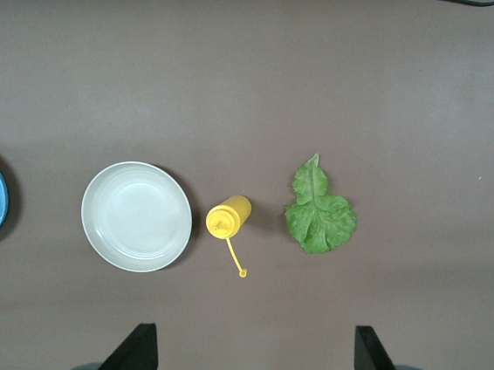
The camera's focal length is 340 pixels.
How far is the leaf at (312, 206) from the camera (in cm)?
60.2
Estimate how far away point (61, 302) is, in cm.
65.0
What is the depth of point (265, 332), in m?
0.642
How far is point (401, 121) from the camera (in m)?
0.565
